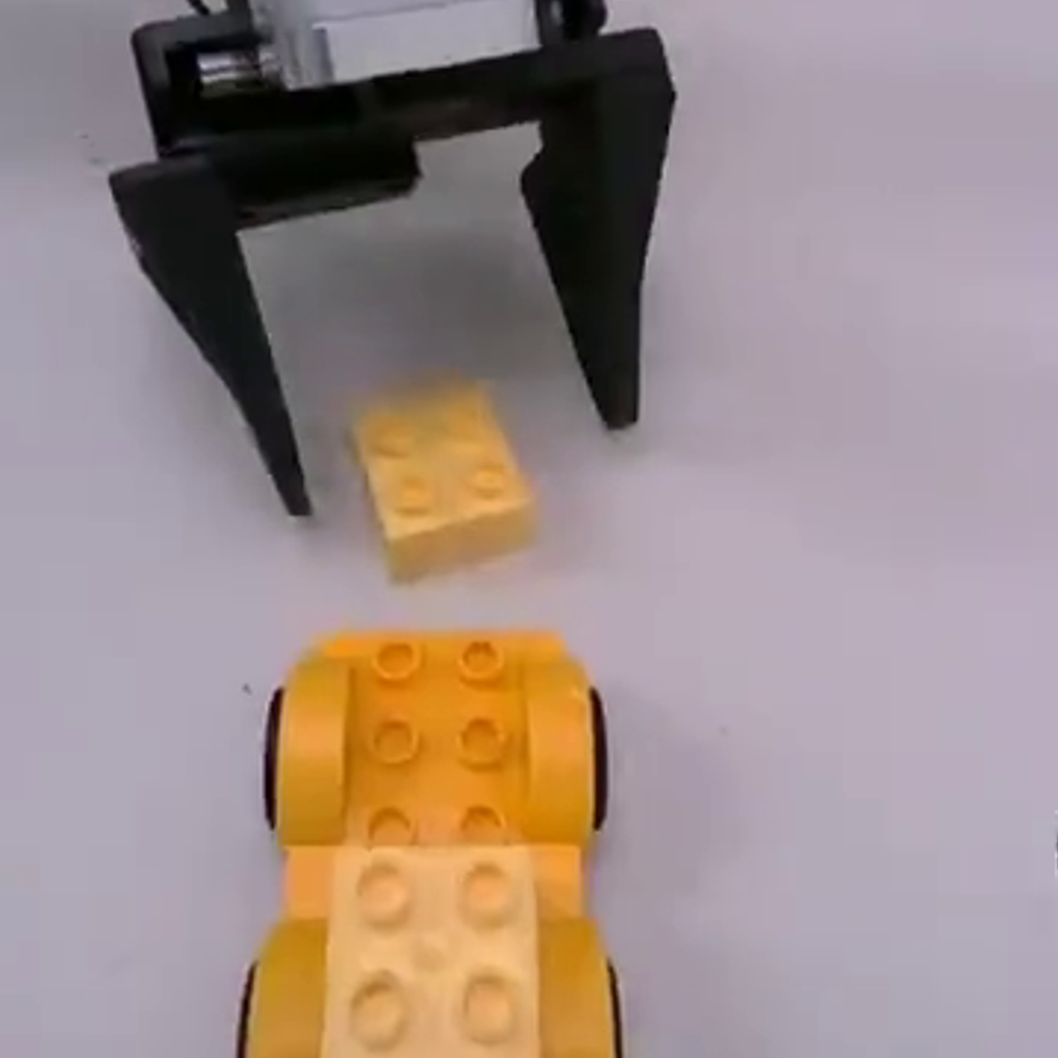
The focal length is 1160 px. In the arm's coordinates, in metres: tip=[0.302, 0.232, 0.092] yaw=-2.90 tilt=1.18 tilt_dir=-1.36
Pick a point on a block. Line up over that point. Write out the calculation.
Block: pixel (449, 493)
Where the gripper would land: (482, 1056)
Error right in the image ≈ -0.009 m
Error up in the image ≈ 0.114 m
Image right, in the arm's axes = (cos(yaw), sin(yaw)) = (cos(-2.90), sin(-2.90)) = (-0.971, -0.239)
Image up, in the arm's axes = (-sin(yaw), cos(yaw)) = (0.239, -0.971)
Move = error right * image right + error up * image up = -0.009 * (-0.971, -0.239) + 0.114 * (0.239, -0.971) = (0.036, -0.109) m
Target = tip + move = (0.302, 0.232) + (0.036, -0.109) = (0.338, 0.123) m
Length of the move = sqrt(0.036^2 + (-0.109)^2) = 0.115 m
Lined up already (within 0.02 m)? 0.115 >= 0.02, so no
